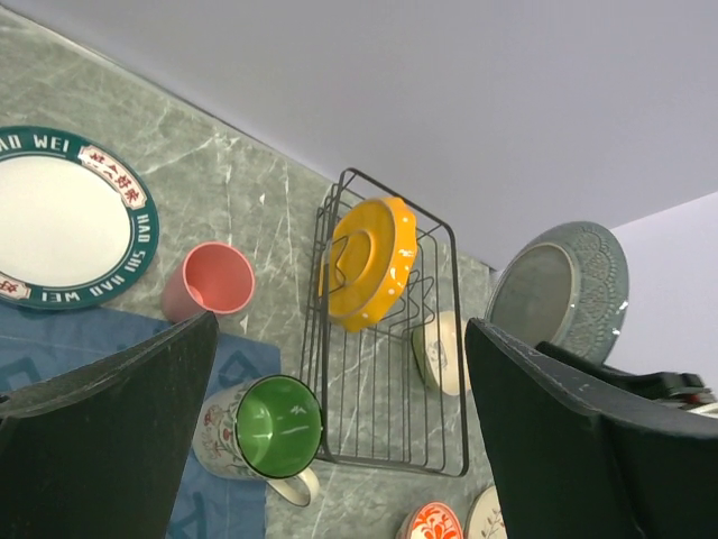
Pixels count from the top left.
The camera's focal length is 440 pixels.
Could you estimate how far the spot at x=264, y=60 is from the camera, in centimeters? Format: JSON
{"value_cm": 57.0}
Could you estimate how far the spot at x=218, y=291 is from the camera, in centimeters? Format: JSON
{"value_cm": 51.5}
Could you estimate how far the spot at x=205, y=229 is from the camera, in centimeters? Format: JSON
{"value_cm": 58.1}
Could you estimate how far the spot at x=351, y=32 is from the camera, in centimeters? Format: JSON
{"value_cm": 52.7}
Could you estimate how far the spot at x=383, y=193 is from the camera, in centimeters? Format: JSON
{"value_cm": 81.9}
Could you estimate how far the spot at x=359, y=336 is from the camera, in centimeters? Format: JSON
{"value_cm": 70.3}
